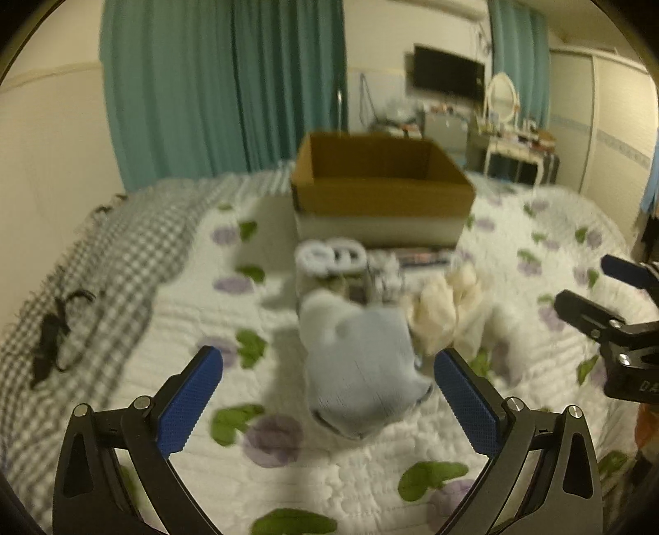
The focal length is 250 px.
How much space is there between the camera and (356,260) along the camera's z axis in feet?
0.825

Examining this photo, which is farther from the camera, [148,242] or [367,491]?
[148,242]

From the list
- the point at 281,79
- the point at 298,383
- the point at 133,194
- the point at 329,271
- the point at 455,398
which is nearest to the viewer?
the point at 455,398

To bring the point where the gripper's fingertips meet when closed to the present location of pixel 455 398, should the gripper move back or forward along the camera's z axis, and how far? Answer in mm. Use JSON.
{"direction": "back", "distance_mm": 48}

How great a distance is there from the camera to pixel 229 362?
205mm

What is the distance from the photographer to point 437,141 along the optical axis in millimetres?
1589

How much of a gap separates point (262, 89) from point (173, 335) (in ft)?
7.206

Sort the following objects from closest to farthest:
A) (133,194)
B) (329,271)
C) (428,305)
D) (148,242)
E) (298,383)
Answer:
(428,305) → (298,383) → (329,271) → (148,242) → (133,194)

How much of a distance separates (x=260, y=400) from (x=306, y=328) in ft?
0.237

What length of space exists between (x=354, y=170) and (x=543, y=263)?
1.180 ft

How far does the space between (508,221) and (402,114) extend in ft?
5.258

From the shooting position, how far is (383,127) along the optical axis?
1.671 meters

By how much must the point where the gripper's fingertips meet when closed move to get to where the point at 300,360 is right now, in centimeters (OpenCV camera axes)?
(-2.2, 3.9, 8.4)

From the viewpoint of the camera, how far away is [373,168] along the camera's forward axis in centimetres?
41.2

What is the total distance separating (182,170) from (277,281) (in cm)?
109.9

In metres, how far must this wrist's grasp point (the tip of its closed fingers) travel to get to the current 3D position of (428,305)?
0.089

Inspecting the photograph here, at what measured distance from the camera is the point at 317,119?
1879 millimetres

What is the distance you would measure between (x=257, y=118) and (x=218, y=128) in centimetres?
57.5

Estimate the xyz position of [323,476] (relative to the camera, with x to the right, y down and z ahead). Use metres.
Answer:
(-0.002, 0.137, 0.134)

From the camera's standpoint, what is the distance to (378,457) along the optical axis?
5.67 inches

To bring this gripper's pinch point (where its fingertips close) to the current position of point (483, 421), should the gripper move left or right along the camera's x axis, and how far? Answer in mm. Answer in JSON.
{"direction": "right", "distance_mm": 52}

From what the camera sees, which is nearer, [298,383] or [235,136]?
[298,383]

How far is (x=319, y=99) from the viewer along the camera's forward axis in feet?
5.780

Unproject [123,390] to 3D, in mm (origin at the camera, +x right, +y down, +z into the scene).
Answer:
(-178, 101, 153)

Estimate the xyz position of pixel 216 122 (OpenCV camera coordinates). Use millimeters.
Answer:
(-709, -996, 1308)

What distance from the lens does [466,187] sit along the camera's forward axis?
0.274 metres

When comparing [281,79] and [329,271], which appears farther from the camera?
[281,79]
